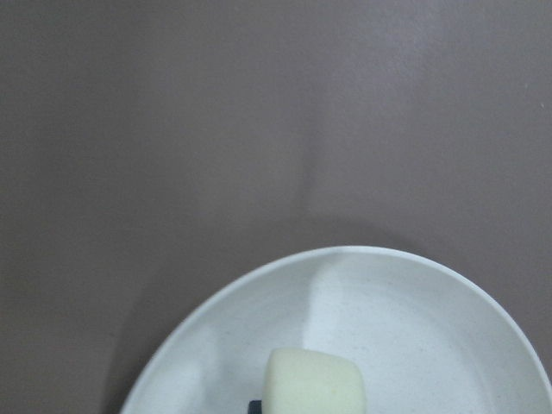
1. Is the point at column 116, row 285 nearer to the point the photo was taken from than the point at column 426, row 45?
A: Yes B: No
A
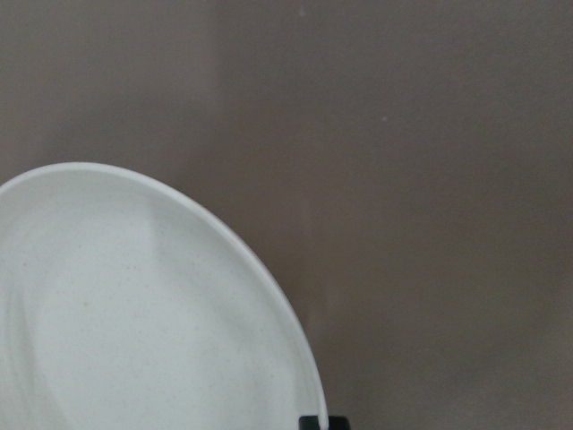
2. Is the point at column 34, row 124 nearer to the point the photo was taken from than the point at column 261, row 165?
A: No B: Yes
A
